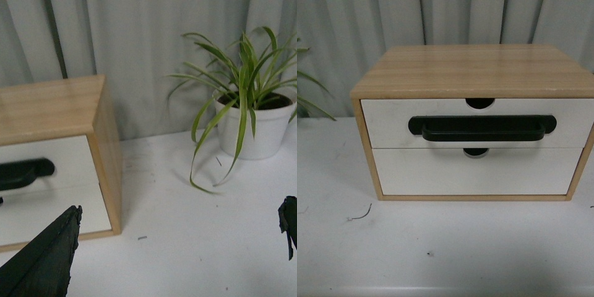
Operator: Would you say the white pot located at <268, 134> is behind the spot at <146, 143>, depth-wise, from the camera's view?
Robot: Nope.
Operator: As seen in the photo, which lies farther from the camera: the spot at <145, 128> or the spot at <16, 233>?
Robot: The spot at <145, 128>.
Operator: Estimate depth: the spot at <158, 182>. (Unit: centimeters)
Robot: 53.2 centimeters.
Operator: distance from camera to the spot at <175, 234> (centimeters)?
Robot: 41.1 centimeters.
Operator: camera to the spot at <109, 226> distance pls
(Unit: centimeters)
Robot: 40.4 centimeters.
